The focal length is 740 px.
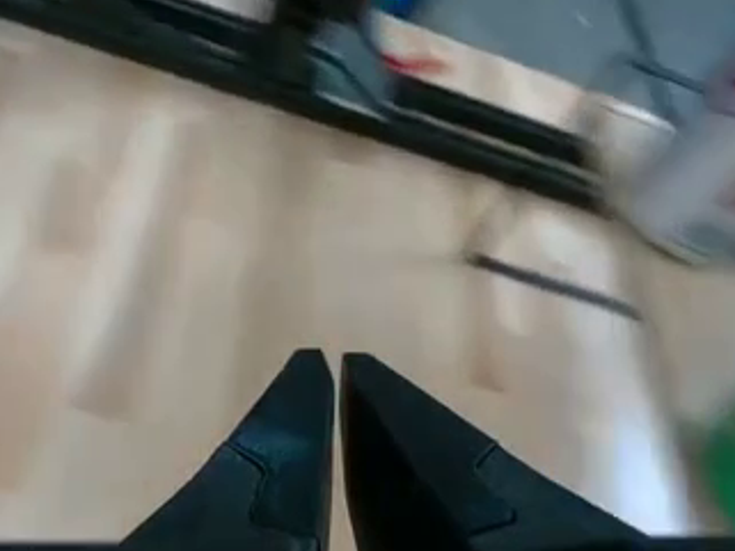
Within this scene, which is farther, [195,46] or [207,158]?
[195,46]

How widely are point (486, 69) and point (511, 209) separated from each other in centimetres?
18.3

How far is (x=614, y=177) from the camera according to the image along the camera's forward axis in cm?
40.4

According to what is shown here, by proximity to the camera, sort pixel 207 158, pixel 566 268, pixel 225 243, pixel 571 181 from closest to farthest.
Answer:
1. pixel 225 243
2. pixel 207 158
3. pixel 566 268
4. pixel 571 181

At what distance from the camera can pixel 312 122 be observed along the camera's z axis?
0.572 m

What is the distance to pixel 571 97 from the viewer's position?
0.747 metres

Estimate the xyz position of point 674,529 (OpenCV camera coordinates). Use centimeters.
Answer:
(18.1, 15.1, 46.8)

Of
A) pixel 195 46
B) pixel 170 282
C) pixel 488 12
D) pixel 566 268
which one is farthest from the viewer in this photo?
pixel 488 12

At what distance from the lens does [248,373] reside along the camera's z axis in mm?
413

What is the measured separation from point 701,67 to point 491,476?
321.0 centimetres

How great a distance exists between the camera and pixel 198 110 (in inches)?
20.79

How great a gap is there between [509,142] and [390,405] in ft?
1.897

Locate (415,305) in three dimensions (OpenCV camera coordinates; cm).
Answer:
(3.0, 1.9, 49.7)

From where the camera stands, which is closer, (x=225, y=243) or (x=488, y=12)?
(x=225, y=243)

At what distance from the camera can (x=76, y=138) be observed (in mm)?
466

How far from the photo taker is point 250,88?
55.2 centimetres

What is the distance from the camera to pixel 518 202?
2.006ft

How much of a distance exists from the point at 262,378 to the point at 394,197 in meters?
0.197

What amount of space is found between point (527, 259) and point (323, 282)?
175 mm

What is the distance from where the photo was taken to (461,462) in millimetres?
73

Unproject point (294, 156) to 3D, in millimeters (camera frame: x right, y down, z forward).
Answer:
(-55, -87, 539)

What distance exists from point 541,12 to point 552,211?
230.9cm

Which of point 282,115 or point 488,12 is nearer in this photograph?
point 282,115
